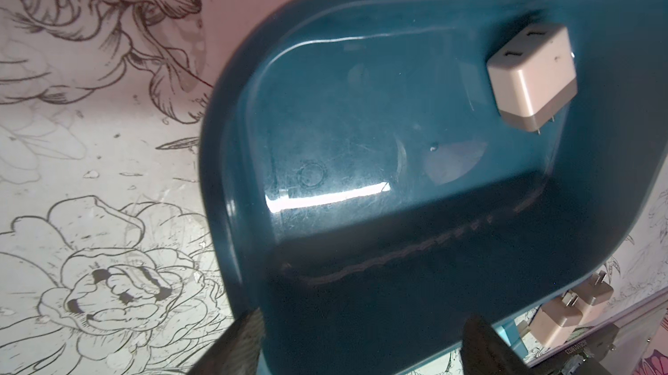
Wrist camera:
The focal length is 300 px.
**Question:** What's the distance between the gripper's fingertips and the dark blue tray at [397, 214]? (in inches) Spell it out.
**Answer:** four inches

